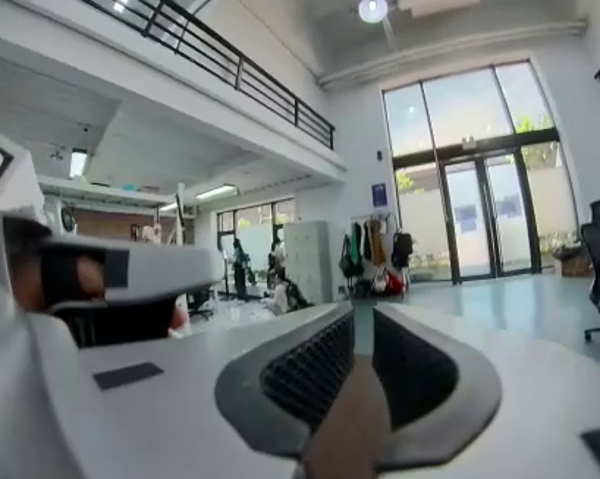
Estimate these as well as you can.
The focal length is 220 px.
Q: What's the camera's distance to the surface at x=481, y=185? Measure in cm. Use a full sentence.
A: Seen from the camera, the surface at x=481, y=185 lies at a depth of 306.7 centimeters.
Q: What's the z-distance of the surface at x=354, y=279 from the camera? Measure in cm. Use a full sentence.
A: From the viewpoint of this photo, the surface at x=354, y=279 is 424.0 centimeters away.
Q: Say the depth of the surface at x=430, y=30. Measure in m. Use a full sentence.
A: Measured from the camera, the surface at x=430, y=30 is 2.709 meters away.
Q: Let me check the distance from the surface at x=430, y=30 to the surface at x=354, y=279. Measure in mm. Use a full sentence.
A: A straight line from the surface at x=430, y=30 to the surface at x=354, y=279 would be 5558 millimeters long.
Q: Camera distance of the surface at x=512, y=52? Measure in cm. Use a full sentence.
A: Along the camera's viewing axis, the surface at x=512, y=52 is 197.5 centimeters out.
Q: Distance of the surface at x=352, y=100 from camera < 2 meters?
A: No
